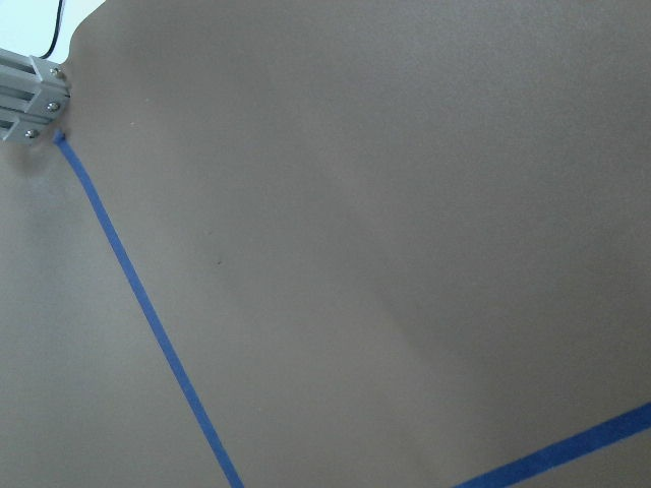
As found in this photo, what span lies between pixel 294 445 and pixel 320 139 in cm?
18.9

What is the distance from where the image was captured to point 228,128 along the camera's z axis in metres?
0.308

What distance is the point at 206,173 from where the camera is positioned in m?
0.317

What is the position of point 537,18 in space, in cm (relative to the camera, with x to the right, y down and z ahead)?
(10.2, -10.8, 22.6)

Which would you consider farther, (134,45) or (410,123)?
(134,45)

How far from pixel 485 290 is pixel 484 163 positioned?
65mm

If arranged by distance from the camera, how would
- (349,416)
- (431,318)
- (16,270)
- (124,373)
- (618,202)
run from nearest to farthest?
(618,202), (431,318), (349,416), (124,373), (16,270)

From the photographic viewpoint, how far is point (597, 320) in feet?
0.716

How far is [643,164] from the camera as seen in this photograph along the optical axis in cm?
20.9

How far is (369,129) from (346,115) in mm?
17

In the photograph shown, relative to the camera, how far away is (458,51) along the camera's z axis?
0.243m

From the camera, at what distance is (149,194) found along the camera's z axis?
34.1 centimetres

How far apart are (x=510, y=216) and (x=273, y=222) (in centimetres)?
13.9

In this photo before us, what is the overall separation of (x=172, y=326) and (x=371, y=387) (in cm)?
15.2

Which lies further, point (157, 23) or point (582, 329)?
point (157, 23)

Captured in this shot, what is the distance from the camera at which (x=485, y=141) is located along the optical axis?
0.781 feet

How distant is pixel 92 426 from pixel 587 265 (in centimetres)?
37.3

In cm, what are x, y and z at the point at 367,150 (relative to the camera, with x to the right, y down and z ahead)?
(2.4, -5.2, 26.6)

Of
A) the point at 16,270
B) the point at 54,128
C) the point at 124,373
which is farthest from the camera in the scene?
the point at 16,270

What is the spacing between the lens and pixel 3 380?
0.426 meters

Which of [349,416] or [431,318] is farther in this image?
[349,416]

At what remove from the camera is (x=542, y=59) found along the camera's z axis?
226mm

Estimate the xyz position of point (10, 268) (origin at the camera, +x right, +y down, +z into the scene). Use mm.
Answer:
(-281, 24, 417)
